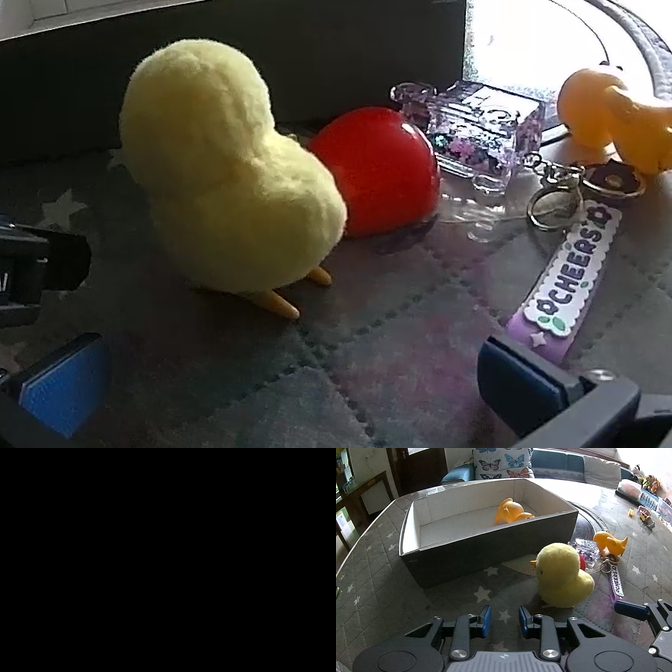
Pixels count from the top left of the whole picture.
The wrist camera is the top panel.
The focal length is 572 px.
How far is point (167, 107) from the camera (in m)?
0.152
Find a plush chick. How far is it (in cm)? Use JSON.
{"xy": [230, 169], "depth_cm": 15.5}
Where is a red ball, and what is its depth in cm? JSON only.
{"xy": [383, 169], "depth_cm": 20.2}
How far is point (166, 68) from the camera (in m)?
0.154
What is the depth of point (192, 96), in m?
0.149
